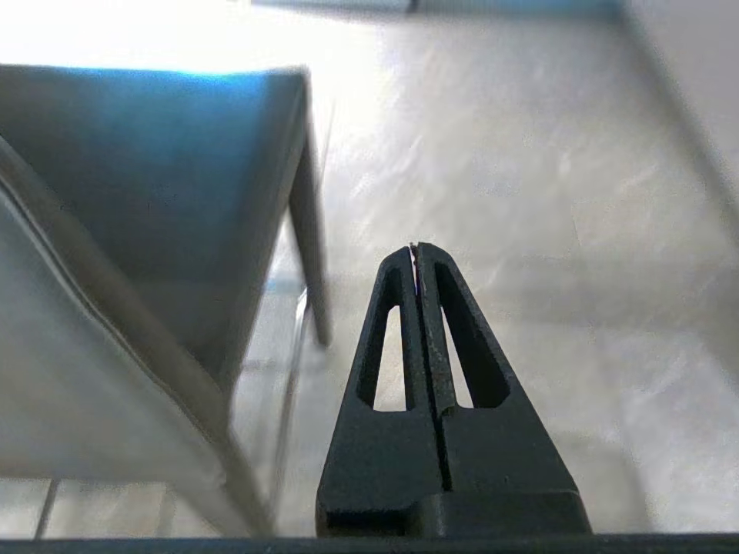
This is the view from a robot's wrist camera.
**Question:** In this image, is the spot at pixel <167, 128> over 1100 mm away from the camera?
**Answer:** No.

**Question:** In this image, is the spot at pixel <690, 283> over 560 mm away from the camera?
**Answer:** Yes.

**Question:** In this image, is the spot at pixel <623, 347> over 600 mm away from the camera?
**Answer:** Yes.

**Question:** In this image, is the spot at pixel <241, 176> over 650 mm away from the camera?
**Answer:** No.

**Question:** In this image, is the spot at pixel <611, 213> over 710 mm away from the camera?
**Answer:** Yes.

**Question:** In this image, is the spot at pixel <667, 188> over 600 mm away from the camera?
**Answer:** Yes.

